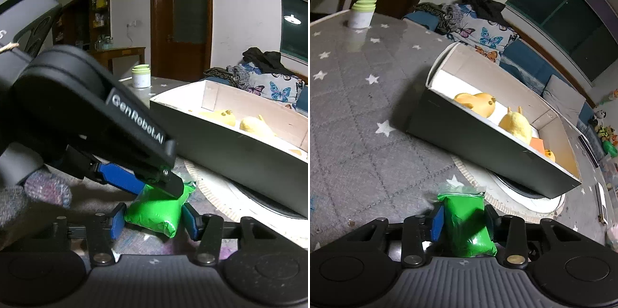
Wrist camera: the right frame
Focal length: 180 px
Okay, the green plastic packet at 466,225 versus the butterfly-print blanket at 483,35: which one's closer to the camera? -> The green plastic packet, by the look of it.
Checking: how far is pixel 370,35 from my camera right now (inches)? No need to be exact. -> Close to 12 in.
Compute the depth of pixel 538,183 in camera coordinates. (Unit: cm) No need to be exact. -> It's 26 cm away.
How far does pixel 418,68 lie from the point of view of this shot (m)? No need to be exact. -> Maybe 0.30 m.
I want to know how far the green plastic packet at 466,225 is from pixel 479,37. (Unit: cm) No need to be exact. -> I'd say 158 cm.
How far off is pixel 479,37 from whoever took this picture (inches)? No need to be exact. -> That's 51 in.
